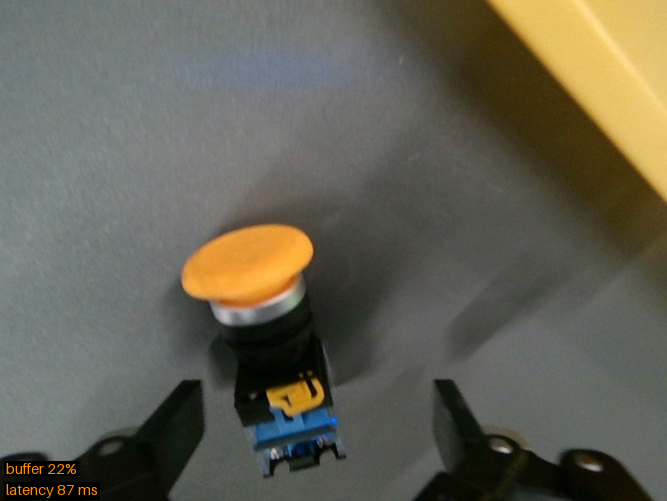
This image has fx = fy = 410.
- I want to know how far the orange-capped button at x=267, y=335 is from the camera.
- Roughly 4.8 inches
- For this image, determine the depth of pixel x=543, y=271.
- Roughly 6.3 inches
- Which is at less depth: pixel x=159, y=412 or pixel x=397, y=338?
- Pixel x=159, y=412
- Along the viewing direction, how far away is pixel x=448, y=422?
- Roughly 5.0 inches
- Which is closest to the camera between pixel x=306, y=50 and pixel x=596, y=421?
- Pixel x=306, y=50
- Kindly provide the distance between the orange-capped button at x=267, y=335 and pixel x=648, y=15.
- Roughly 6.0 inches
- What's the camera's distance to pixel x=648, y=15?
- Roughly 4.9 inches
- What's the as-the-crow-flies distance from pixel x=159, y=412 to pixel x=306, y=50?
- Roughly 4.7 inches
